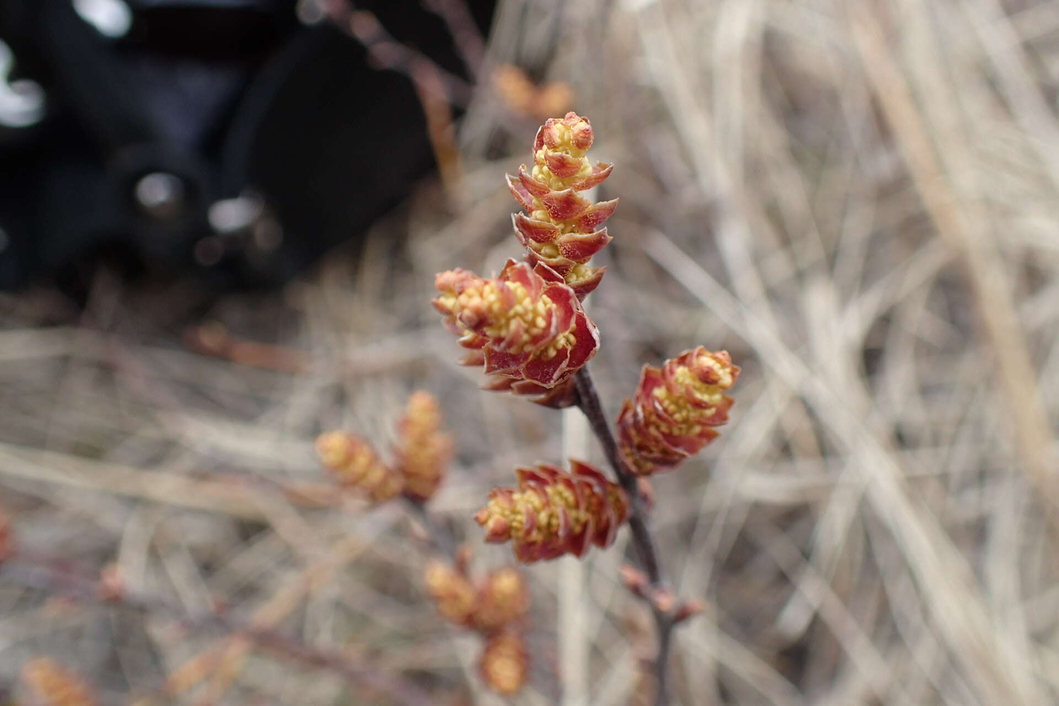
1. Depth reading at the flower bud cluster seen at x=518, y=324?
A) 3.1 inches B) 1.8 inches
A
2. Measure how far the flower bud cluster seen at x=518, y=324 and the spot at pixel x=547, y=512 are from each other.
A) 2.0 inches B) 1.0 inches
B
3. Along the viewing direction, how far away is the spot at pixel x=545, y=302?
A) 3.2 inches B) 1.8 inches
A
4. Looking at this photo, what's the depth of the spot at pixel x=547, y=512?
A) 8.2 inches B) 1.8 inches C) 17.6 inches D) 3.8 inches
D
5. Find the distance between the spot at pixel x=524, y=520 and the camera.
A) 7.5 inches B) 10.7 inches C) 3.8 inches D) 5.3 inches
C
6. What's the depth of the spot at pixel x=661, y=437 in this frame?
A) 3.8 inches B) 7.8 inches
A
